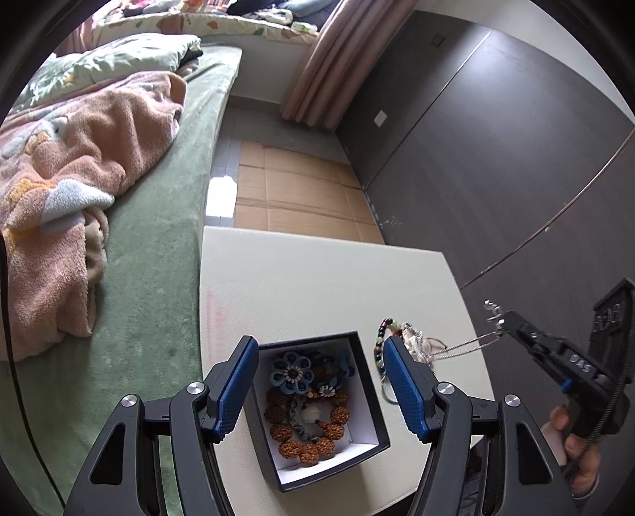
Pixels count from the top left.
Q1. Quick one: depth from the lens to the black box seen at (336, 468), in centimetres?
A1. 14.7

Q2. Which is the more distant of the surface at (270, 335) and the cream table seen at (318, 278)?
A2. cream table seen at (318, 278)

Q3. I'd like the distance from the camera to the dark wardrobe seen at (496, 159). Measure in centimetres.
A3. 59.5

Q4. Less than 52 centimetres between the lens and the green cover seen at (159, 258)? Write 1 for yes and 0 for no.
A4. 1

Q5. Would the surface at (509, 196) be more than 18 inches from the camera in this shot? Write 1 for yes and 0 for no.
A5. 1

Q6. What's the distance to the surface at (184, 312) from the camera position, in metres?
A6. 0.213

